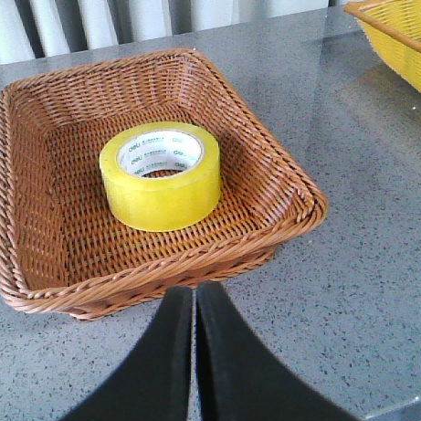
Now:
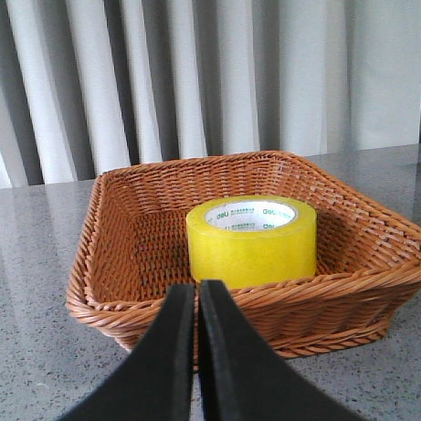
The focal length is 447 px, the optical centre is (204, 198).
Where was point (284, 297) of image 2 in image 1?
[191, 266]
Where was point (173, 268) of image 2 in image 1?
[92, 201]
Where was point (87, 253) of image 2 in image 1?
[7, 221]
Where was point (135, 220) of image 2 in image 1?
[47, 136]
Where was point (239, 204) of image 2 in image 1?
[150, 134]
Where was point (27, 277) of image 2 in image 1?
out of view
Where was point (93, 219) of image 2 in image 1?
[5, 168]
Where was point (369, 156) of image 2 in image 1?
[278, 28]
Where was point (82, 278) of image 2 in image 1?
[8, 257]
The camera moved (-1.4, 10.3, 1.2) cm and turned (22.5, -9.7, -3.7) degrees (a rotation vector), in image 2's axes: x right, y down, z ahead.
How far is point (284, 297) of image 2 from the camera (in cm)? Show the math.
Same point in image 1: (191, 266)
Lens distortion: small
Without the rotation = (191, 266) rotated by (-22.5, 9.7, 3.7) degrees = (261, 472)
Parallax in y = 472 - 297 = 175 px
Pixels from centre = 472 - 198 = 274 px
Depth = (focal length * move down - pixels from centre * move ahead) / parallax = (447 * 10.3 - 274 * 1.2) / 175 = (4604.1 - 328.8) / 175 = 4275.3 / 175 = 24.4 cm
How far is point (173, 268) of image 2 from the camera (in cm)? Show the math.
Same point in image 1: (92, 201)
Lens distortion: small
Without the rotation = (92, 201) rotated by (-22.5, 9.7, 3.7) degrees = (159, 379)
Parallax in y = 379 - 268 = 111 px
Pixels from centre = 379 - 198 = 181 px
Depth = (focal length * move down - pixels from centre * move ahead) / parallax = (447 * 10.3 - 181 * 1.2) / 111 = (4604.1 - 217.2) / 111 = 4386.9 / 111 = 39.5 cm
